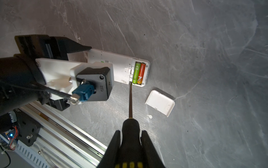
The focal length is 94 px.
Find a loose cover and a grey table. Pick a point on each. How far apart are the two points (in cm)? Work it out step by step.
Loose cover: at (160, 102), depth ≈ 21.2 cm
Grey table: at (203, 58), depth ≈ 19.5 cm
Gap across the image ≈ 12.3 cm
Depth gap = 21.2 - 19.5 = 1.7 cm
Distance = √(gap across the image² + depth gap²) = √(12.3² + 1.7²) = 12.4 cm
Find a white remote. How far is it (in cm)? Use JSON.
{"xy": [115, 65], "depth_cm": 20.2}
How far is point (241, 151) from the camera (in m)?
0.193
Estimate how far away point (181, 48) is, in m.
0.201
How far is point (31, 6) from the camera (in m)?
0.255
